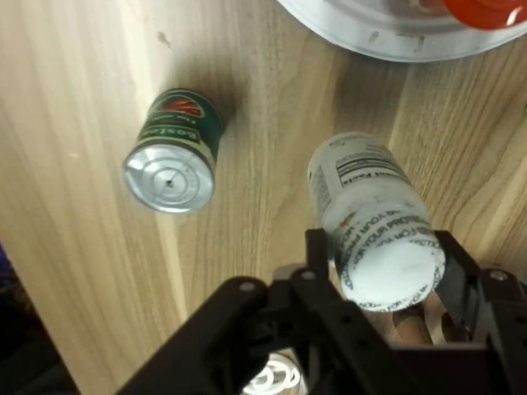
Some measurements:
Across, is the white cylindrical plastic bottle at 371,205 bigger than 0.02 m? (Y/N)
Y
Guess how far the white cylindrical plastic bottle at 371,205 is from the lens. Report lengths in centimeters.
15.4 cm
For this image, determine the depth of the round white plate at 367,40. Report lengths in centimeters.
21.3 cm
